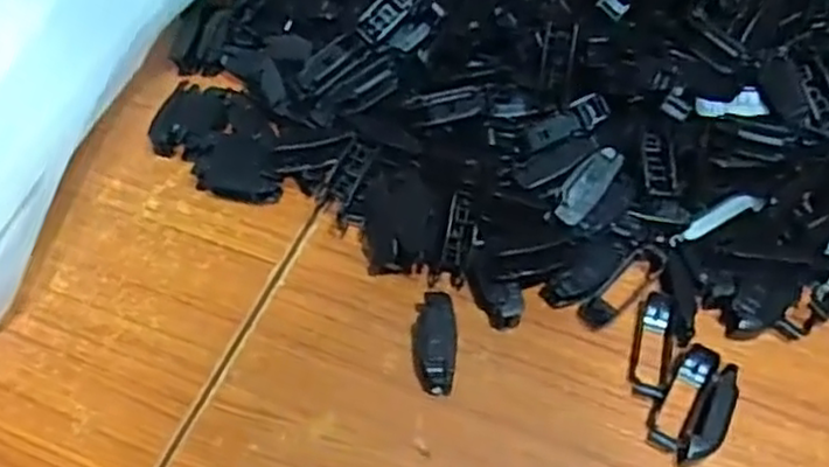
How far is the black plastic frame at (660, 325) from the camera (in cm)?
39.6
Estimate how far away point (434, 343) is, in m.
0.38
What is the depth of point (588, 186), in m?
0.41
